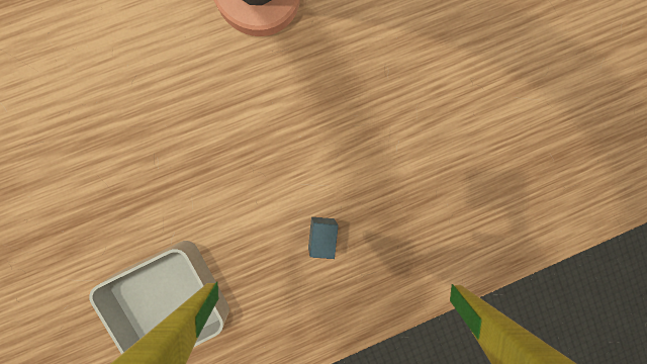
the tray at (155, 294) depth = 342 millimeters
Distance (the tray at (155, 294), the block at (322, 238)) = 193 millimeters
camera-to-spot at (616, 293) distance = 1107 millimeters
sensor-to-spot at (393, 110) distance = 356 millimeters
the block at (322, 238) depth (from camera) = 323 millimeters
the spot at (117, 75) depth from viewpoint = 325 millimeters
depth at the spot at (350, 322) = 370 millimeters
